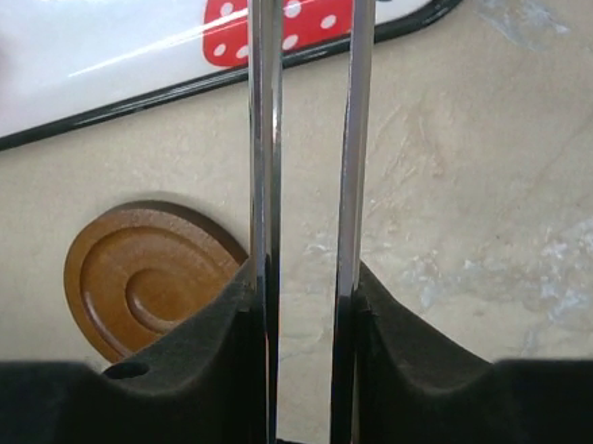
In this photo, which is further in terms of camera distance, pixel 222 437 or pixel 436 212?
pixel 436 212

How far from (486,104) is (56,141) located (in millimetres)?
208

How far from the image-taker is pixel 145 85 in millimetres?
237

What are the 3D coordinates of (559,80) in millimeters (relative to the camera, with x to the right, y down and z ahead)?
(107, -58, 211)

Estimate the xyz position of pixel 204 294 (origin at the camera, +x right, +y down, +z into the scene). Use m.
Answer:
(-0.047, 0.038, 0.277)

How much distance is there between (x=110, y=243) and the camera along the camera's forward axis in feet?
0.901

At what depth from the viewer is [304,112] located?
23.8cm

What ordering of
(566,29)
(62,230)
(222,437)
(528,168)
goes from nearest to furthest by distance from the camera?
(222,437)
(566,29)
(528,168)
(62,230)

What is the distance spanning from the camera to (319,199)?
25.3 centimetres

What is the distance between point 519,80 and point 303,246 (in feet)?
0.405

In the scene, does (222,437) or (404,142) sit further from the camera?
(404,142)

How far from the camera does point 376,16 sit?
0.676ft

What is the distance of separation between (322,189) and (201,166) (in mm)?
60

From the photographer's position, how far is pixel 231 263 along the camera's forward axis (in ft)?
0.862

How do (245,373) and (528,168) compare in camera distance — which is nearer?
(245,373)

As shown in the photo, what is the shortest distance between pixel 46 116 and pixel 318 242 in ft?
0.470

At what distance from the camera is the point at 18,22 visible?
0.804ft

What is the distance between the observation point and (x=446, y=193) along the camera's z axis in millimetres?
239

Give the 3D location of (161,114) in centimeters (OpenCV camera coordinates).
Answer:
(-6.4, -5.1, 25.2)

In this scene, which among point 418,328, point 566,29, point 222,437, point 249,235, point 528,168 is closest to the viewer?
point 222,437

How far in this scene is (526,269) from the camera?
245 mm

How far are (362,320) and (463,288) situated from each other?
0.170 m

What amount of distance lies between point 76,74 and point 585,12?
0.221m
